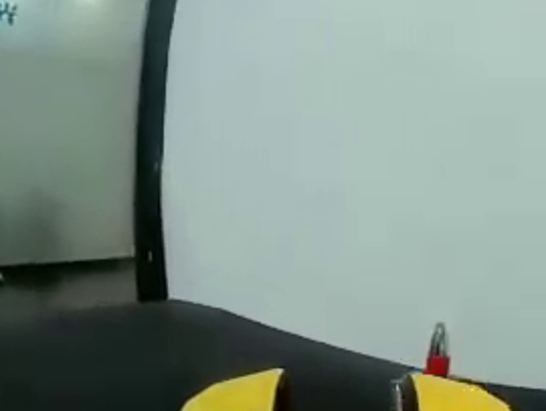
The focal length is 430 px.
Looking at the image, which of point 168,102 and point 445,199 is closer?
point 445,199

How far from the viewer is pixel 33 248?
718 millimetres

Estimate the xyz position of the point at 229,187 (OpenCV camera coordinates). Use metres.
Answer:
(-0.072, -0.029, 0.706)

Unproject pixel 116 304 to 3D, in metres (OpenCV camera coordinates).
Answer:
(-0.300, 0.186, 0.759)

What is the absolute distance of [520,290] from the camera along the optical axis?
385 mm

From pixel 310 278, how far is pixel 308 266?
1.7cm

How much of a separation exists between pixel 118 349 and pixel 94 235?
32.9cm

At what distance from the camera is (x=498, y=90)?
0.392 m

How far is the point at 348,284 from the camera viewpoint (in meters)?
0.541

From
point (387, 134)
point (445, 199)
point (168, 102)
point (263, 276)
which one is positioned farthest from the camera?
point (168, 102)

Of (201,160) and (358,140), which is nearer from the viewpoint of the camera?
(358,140)

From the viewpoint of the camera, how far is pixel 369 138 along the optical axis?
1.677 feet

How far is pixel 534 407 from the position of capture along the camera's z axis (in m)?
0.326

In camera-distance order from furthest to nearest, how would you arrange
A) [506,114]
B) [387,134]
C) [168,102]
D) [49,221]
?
[168,102], [49,221], [387,134], [506,114]

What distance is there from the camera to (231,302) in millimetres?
719

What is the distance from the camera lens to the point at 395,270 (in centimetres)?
49.3

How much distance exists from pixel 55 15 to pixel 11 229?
0.411 metres

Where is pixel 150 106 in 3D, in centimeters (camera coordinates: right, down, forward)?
(-25.9, -19.9, 84.9)

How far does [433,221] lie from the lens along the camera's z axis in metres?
0.454

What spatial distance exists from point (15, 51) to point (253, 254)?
22.88 inches

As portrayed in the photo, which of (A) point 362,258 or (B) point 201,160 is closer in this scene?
(A) point 362,258

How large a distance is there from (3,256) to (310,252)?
56.3 centimetres

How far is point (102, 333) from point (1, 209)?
1.004 feet
